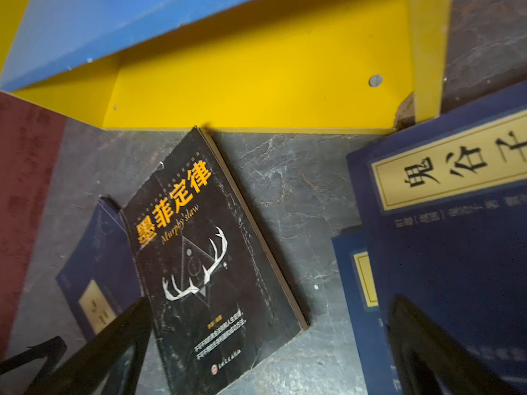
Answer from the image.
Which vertical line of a 3x3 composition grid lies closer to the outermost navy book at pixel x=379, y=370: right or left? Answer in JSON.
Answer: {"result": "right"}
Reading across the image the way English is read, which one comes later, the outermost navy book at pixel x=379, y=370 or the black book at pixel x=228, y=316? Answer in JSON.
Answer: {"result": "the outermost navy book"}
